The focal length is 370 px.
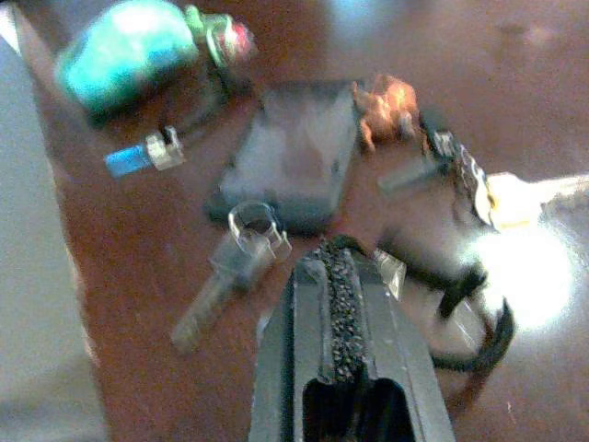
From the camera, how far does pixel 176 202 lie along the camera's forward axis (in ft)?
0.617

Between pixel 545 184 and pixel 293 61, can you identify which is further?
pixel 293 61

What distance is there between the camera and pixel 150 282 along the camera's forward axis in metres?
0.160

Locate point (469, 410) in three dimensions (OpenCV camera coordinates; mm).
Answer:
(51, 57, 108)

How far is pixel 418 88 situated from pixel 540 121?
0.061 metres

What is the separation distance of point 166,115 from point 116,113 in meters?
0.041

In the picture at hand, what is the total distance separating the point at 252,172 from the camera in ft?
0.605

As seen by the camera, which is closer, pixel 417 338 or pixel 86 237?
pixel 417 338

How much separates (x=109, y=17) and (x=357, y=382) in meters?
0.265

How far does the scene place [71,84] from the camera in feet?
0.777

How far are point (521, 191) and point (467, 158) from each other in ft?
0.085

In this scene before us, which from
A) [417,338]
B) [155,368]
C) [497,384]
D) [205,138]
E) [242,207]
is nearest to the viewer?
[417,338]

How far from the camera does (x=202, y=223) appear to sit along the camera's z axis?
0.576ft

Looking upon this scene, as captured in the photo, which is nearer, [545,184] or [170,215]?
[545,184]

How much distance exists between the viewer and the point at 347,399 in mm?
71

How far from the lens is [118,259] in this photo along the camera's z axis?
17.3 centimetres

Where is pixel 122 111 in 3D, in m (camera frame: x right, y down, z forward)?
(-0.116, -0.070, 0.251)

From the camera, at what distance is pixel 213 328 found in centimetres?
13.9

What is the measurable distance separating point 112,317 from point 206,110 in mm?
132

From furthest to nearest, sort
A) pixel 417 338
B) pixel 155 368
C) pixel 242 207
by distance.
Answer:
pixel 242 207, pixel 155 368, pixel 417 338

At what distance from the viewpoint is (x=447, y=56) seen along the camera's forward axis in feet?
0.697

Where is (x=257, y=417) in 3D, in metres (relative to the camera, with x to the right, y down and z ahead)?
(-0.006, 0.033, 0.061)
